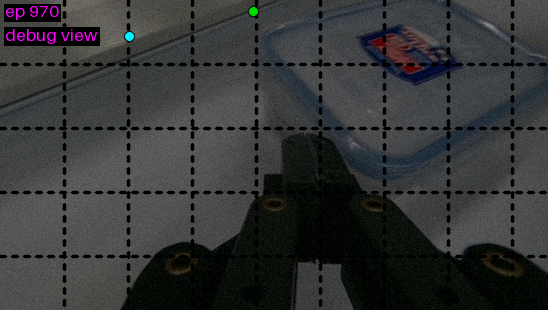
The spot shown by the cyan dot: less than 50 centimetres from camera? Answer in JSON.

{"value": true}

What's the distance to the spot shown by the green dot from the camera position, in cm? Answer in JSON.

{"value_cm": 23.3}

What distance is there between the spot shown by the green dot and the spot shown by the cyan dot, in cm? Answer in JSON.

{"value_cm": 9.8}

